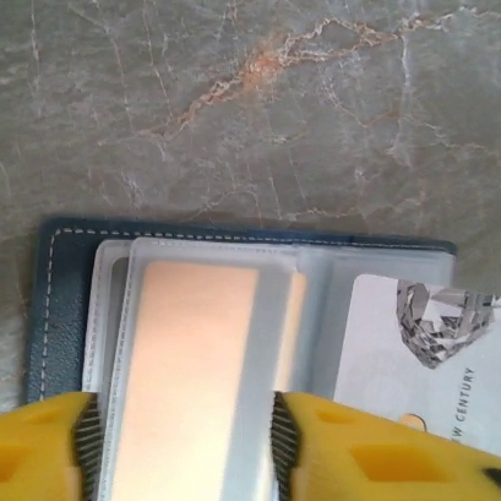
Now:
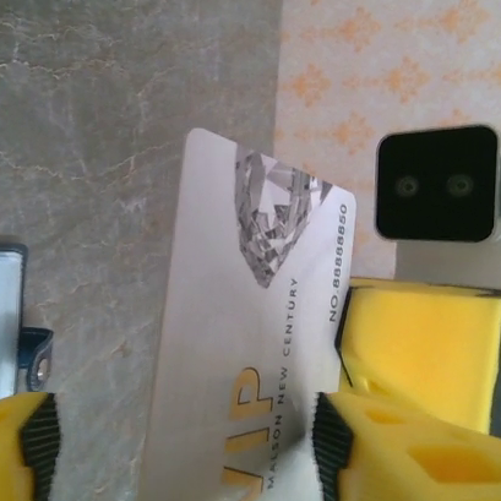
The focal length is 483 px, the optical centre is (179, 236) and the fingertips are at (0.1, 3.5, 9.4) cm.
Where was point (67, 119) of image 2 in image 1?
out of view
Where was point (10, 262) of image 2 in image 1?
[439, 263]
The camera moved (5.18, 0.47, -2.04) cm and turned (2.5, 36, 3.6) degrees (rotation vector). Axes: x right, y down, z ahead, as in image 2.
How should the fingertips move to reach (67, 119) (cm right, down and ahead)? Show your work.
Match in image 1: out of view, so can't triangulate
Depth: about 26.1 cm
Right of the camera = (x - centre x) * depth / focal length = (67 - 179) * 26.1 / 483 = -6.1 cm
Down from the camera = (y - centre y) * depth / focal length = (119 - 236) * 26.1 / 483 = -6.3 cm
Offset = (right, down, depth) - fingertips = (-6.1, -6.3, 26.1) - (0.1, 3.5, 9.4) = (-6.2, -9.8, 16.7) cm
Would the fingertips close on that exact spot? no
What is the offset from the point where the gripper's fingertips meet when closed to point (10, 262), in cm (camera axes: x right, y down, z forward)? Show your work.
Match in image 1: (439, 263)
Lens distortion: small
Corrected for the turn = (439, 263) rotated by (-2.5, -36, -3.6) degrees = (116, 275)
Disparity in x = 116 - 10 = 106 px
Pixels from centre = 116 - 179 = -63 px
Depth = (focal length * move right - pixels from centre * move ahead) / disparity = (483 * 5.18 - (-63) * (-2.04)) / 106 = (2501.94 - 128.52) / 106 = 2373.42 / 106 = 22.4 cm
Right of the camera = (x - centre x) * depth / focal length = (10 - 179) * 22.4 / 483 = -7.8 cm
Down from the camera = (y - centre y) * depth / focal length = (262 - 236) * 22.4 / 483 = 1.2 cm
Offset = (right, down, depth) - fingertips = (-7.8, 1.2, 22.4) - (0.1, 3.5, 9.4) = (-7.9, -2.3, 13.0) cm
Would the fingertips close on that exact spot? no
